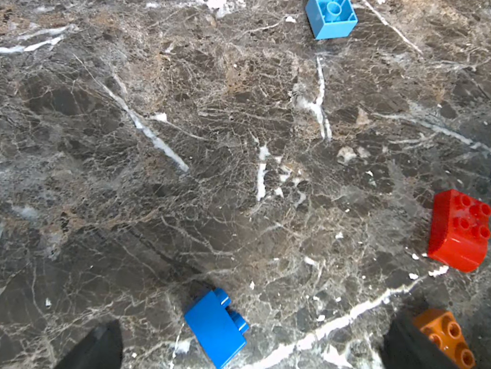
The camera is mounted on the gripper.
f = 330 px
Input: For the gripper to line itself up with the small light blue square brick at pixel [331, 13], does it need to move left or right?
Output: right
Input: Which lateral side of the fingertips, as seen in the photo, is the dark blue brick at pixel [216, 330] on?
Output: left
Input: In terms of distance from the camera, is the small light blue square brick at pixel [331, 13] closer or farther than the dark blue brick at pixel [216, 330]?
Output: farther
